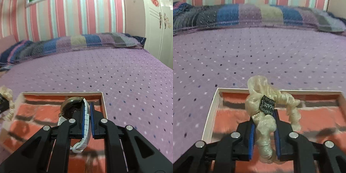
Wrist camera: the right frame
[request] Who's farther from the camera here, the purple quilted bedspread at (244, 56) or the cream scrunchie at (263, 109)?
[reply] the purple quilted bedspread
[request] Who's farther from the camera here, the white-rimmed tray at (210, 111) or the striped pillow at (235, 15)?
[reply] the striped pillow
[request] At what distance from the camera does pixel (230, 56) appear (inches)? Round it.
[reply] 17 in
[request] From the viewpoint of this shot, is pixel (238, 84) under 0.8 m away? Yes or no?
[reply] yes
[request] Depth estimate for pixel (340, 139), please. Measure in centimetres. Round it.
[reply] 20 cm
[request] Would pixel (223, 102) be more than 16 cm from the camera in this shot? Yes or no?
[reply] yes
